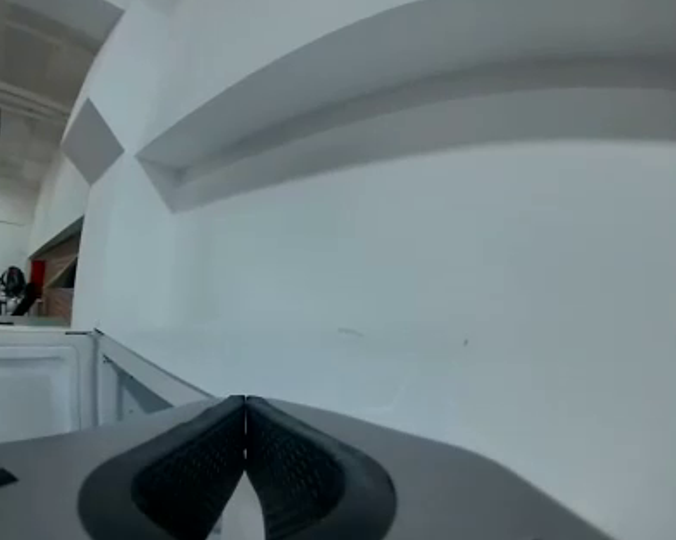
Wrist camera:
(1) Which is the more distant of the spot at 157,68 and the spot at 352,42?
Solution: the spot at 157,68
(2) Give me the range from the camera to the spot at 433,349. A rough figure will do.
Solution: 38cm
(3) How far is the spot at 140,314 from me, looking through this camera? A rough figure will do.
Solution: 59cm
(4) How far into the scene is the spot at 421,182, counting from the camera? A rough figure will do.
Solution: 42cm
